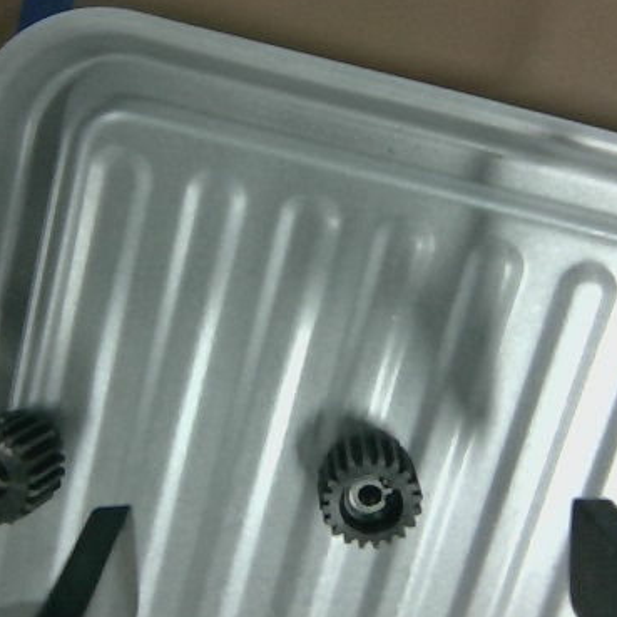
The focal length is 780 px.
the small dark bearing gear at column 7, row 462 left-right relation to gripper: left
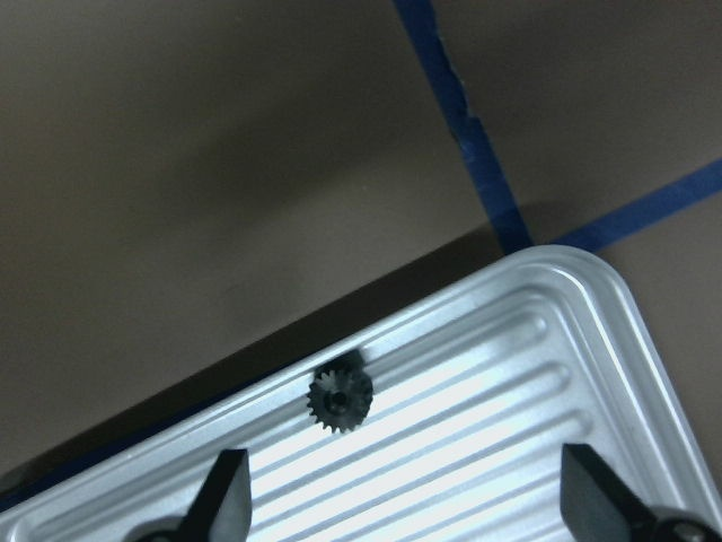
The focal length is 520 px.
the small black toothed bearing gear left-right relation to gripper: left
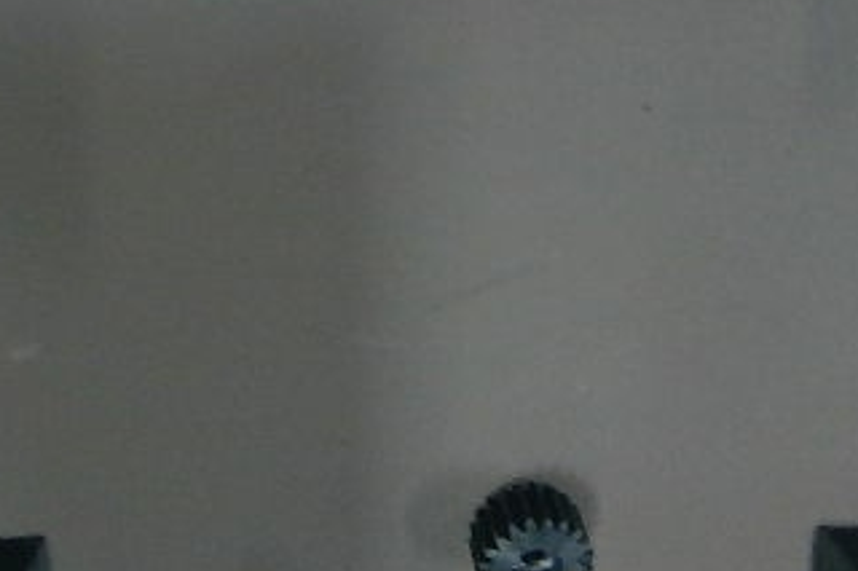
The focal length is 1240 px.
the small black toothed bearing gear left-right relation to gripper: right
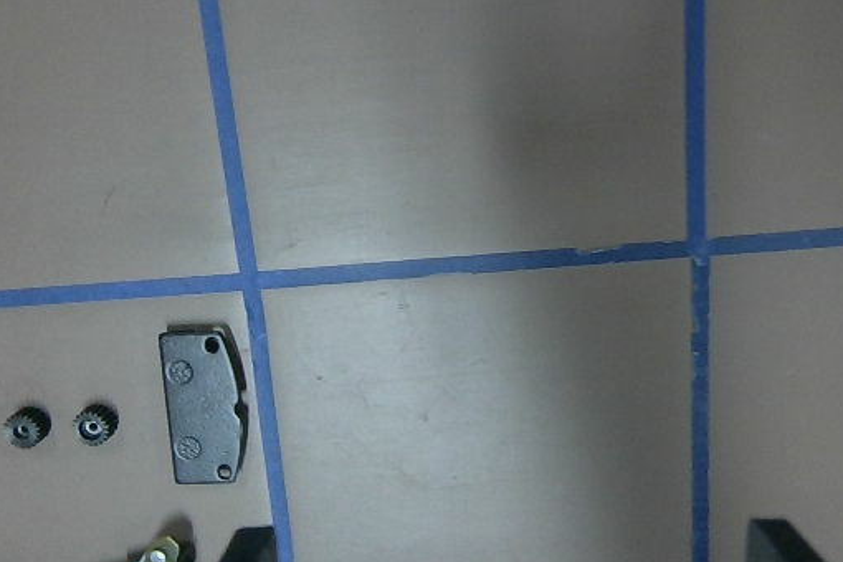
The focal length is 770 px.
the small black toothed bearing gear at column 96, row 425 left-right relation to gripper: left
